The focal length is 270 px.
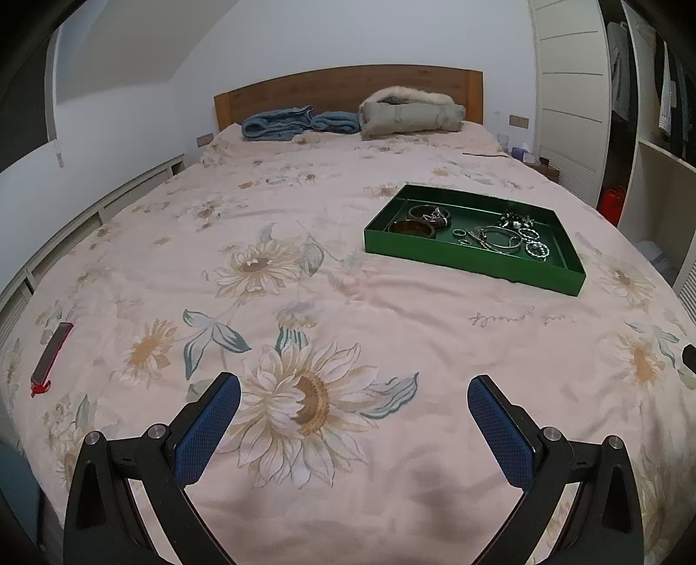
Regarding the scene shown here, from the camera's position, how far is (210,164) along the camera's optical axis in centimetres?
119.5

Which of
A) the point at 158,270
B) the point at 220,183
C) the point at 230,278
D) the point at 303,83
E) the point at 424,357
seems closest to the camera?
the point at 424,357

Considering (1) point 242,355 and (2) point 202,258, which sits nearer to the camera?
(1) point 242,355

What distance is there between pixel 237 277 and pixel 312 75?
1.730 meters

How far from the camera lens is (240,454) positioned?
16.0 centimetres

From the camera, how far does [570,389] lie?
0.172 meters

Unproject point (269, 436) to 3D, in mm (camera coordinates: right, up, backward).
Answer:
(-63, -105, -173)

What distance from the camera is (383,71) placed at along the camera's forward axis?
4.137ft

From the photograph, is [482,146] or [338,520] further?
[482,146]

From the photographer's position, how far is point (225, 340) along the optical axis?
24.8cm

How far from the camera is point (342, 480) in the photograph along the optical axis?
149 mm

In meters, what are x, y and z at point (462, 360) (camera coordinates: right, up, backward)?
(0.095, -0.057, -0.217)

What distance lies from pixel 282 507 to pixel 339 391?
0.336 ft

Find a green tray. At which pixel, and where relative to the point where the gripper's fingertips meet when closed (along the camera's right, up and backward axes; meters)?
(470, 262), offset (0.142, 0.076, -0.176)

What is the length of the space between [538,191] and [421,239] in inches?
21.33

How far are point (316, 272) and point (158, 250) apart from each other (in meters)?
0.388

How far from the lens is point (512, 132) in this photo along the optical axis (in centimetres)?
142.7

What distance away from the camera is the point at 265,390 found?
20.4cm

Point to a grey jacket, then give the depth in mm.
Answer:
[409,114], 1074 mm
